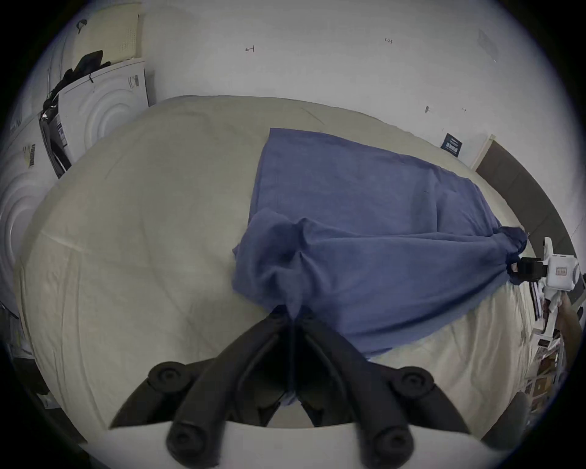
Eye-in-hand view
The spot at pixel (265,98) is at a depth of five hundred seventy-two millimetres.
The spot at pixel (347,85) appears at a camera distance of six hundred eight millimetres.
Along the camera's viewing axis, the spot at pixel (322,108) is five hundred seventy millimetres out.
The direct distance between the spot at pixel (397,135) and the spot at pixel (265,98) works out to five hundred forty-eight millimetres.
